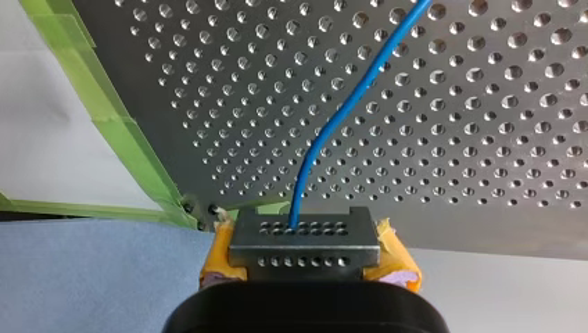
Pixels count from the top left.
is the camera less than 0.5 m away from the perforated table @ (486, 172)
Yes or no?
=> Yes.
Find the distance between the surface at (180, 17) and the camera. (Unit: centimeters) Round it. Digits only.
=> 26
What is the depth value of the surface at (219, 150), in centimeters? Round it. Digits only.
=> 35
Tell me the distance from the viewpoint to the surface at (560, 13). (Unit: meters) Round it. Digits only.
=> 0.21
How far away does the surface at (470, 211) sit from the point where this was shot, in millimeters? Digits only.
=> 325
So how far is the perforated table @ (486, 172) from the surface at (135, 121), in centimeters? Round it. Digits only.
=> 28
